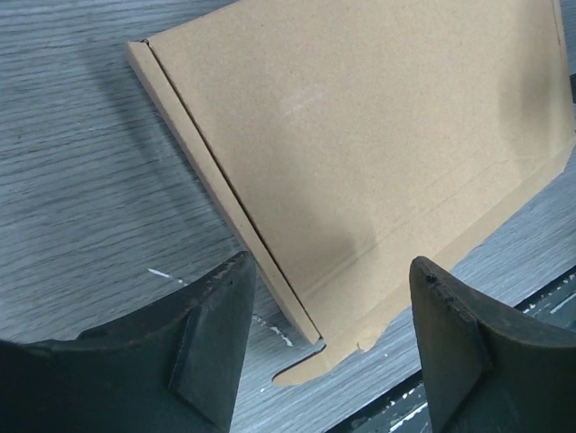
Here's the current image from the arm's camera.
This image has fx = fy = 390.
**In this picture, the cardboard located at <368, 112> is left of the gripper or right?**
right

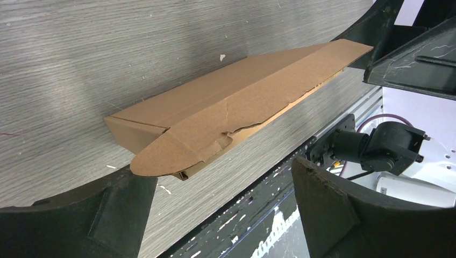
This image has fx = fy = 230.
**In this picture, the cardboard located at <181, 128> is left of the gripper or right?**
left

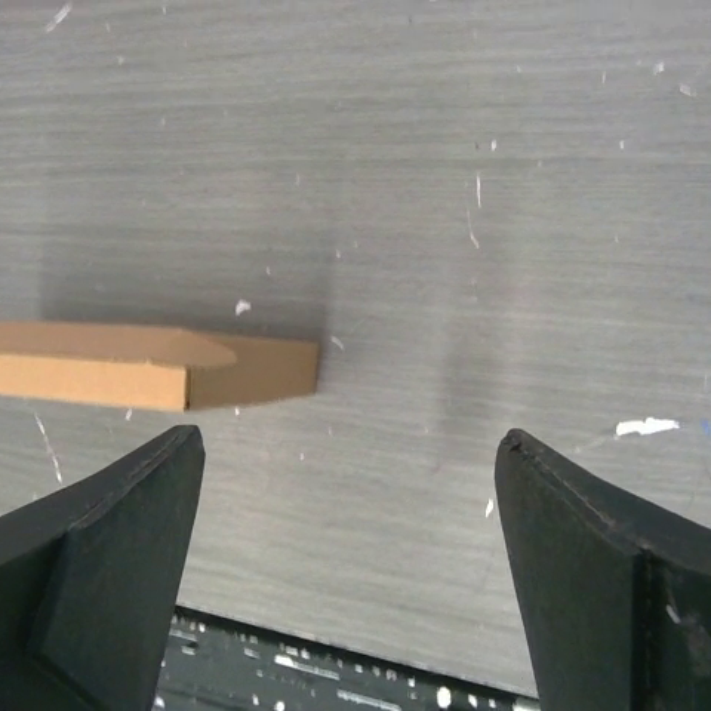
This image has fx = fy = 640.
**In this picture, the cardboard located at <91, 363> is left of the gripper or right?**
left

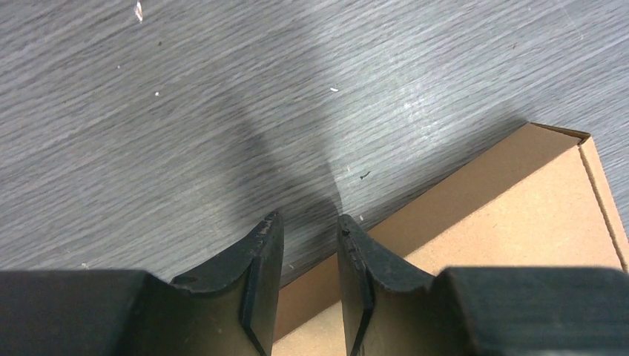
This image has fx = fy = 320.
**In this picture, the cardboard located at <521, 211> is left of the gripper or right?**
right

